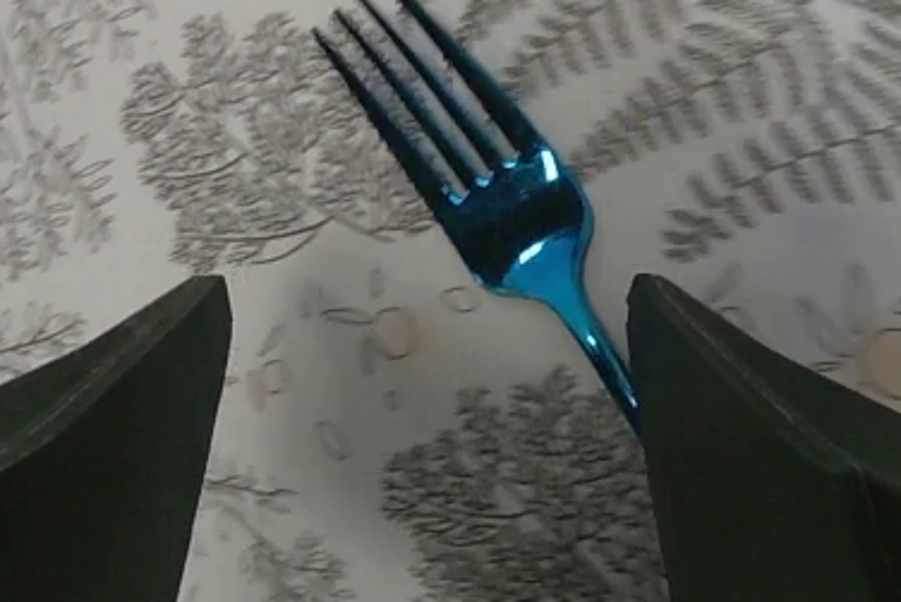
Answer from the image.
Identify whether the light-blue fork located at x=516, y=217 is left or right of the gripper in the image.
Right

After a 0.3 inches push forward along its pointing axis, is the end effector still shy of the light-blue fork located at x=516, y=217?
Yes

